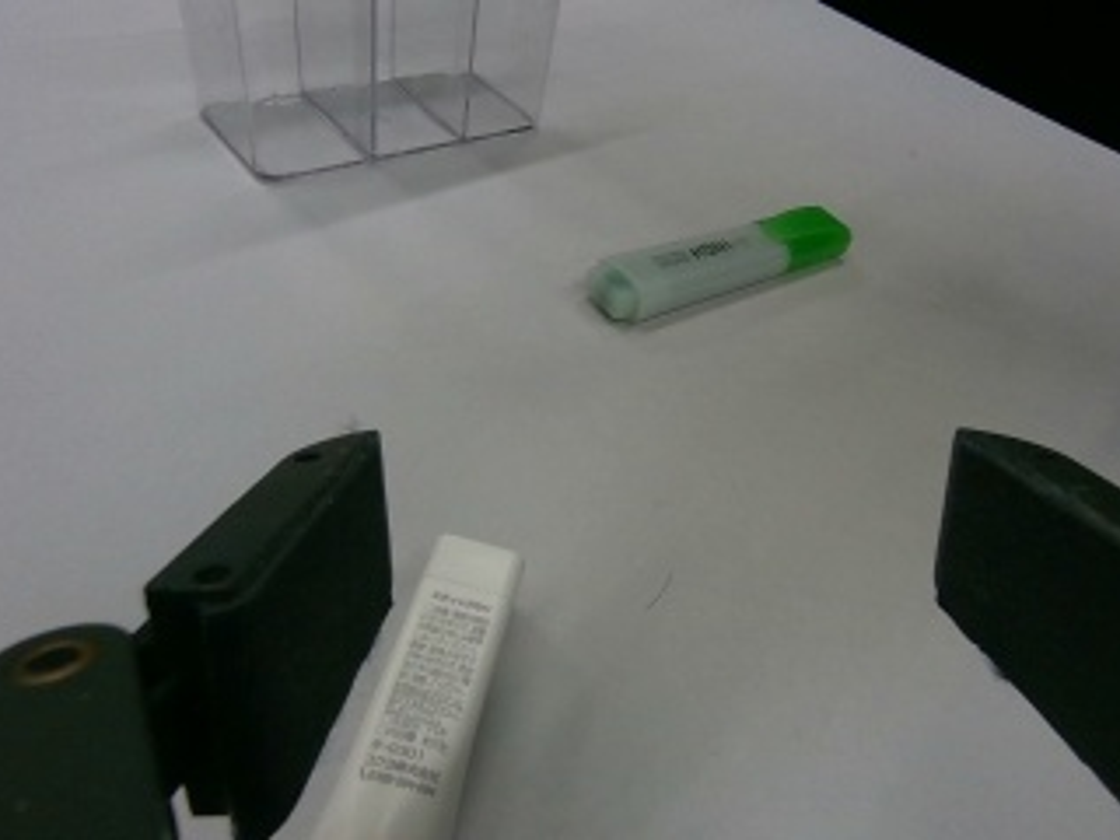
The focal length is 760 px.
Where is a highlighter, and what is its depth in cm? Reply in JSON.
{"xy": [649, 281], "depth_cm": 25.1}
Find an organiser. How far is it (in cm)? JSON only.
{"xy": [341, 82], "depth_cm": 26.0}
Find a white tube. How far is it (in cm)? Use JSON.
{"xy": [397, 796], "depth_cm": 12.4}
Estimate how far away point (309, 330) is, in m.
0.222
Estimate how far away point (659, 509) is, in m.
0.205
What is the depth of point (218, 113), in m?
0.272
